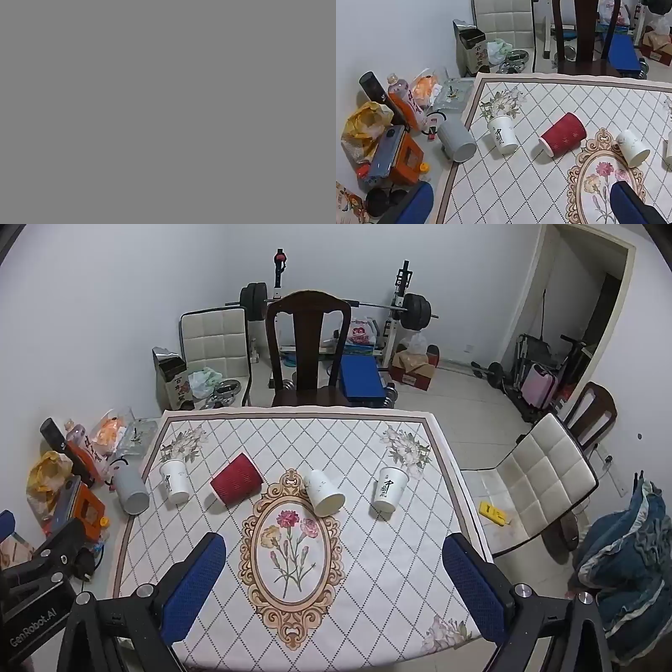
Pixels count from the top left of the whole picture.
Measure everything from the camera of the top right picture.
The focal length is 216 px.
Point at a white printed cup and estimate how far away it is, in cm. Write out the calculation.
Pixel: (503, 134)
Edge pixels: (498, 116), (508, 154)
Span in the image = √((508 - 498)² + (154 - 116)²) = 39 px
Physical span ≈ 10.7 cm
Depth = focal length × physical span / span in the image = 216 × 10.7 / 39 = 59.3 cm
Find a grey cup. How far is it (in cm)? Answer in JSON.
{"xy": [456, 140], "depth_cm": 53.3}
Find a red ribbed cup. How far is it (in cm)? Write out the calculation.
Pixel: (562, 134)
Edge pixels: (545, 151), (581, 122)
Span in the image = √((581 - 545)² + (151 - 122)²) = 46 px
Physical span ≈ 11.6 cm
Depth = focal length × physical span / span in the image = 216 × 11.6 / 46 = 54.5 cm
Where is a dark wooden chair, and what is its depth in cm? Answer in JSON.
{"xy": [584, 25], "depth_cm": 116.5}
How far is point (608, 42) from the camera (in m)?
1.23
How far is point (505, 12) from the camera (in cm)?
128.7
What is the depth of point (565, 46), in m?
2.03
